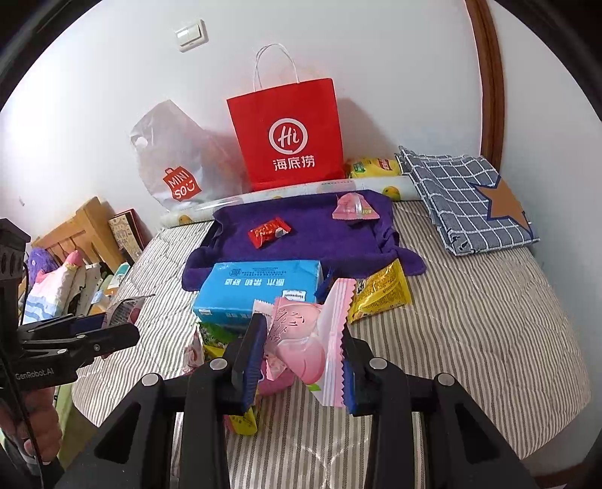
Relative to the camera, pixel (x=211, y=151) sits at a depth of 0.479 meters.
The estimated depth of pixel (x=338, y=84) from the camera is 0.448 meters.
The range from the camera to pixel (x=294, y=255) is 0.388 meters.
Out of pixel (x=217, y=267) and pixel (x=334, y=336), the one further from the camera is pixel (x=217, y=267).
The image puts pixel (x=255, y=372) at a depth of 0.083 meters.
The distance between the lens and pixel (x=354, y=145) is 0.555 meters.
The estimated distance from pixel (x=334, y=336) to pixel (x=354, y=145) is 0.598 meters.
